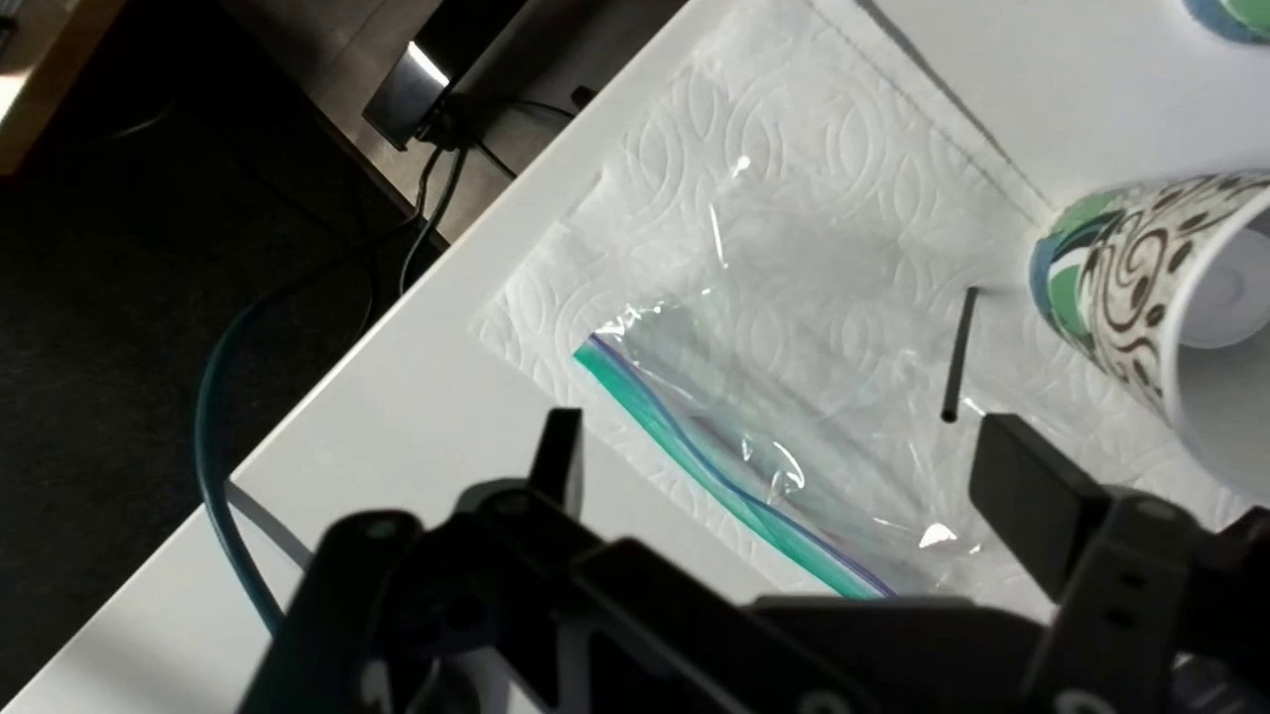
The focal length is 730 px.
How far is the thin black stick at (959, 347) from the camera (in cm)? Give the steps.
Real span ≈ 5.3 cm
Edge pixels: (947, 422), (970, 286)
Apparent span = √((970 - 947)² + (422 - 286)²) = 138 px
Depth = focal length · real span / apparent span = 730 · 5.3 / 138 = 28.0 cm
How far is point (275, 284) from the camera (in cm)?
126.5
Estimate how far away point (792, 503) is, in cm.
30.7
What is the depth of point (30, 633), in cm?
155.5
